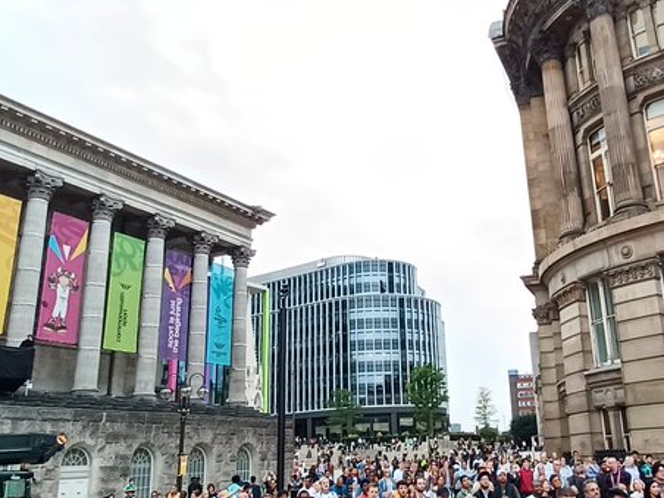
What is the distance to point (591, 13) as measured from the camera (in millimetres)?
25759

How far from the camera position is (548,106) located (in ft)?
94.9

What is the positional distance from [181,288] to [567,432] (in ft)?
87.9

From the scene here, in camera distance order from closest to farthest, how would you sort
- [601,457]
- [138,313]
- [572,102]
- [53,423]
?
[601,457]
[572,102]
[53,423]
[138,313]

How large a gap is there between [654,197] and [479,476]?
456 inches

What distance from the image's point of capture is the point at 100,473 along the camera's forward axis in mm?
35502

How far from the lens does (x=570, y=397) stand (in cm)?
2514

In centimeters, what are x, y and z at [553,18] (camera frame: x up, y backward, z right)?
(982, -2786, 953)

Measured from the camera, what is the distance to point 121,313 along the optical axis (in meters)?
40.1

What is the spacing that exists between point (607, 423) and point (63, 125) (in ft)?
105

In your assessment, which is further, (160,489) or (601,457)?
(160,489)

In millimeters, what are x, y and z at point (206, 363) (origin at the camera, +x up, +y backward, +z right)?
(-7191, -45283, -7575)

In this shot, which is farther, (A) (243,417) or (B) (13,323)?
(A) (243,417)

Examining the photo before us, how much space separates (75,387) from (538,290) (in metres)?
24.0

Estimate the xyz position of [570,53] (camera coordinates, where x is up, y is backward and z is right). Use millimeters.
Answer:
(8449, -28259, 10436)

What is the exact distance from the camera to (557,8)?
2768 centimetres

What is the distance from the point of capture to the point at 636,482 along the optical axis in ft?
42.6

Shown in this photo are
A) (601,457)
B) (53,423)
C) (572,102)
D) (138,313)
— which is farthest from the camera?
(138,313)

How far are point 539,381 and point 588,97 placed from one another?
13.3 metres

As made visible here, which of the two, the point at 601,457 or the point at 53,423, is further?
the point at 53,423

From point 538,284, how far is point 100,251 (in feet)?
79.6

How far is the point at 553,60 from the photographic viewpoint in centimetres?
2908

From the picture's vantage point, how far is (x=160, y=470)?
127 feet
